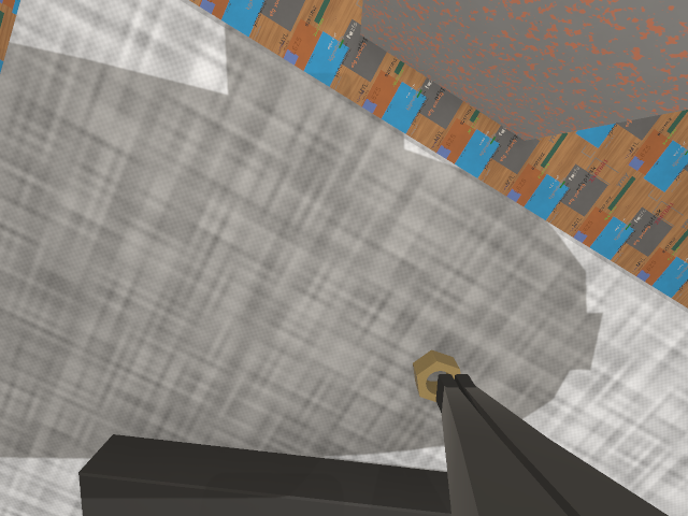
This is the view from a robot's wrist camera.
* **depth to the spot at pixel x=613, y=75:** 49 cm
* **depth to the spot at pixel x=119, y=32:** 13 cm
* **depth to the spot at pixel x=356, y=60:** 87 cm
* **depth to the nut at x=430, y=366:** 15 cm
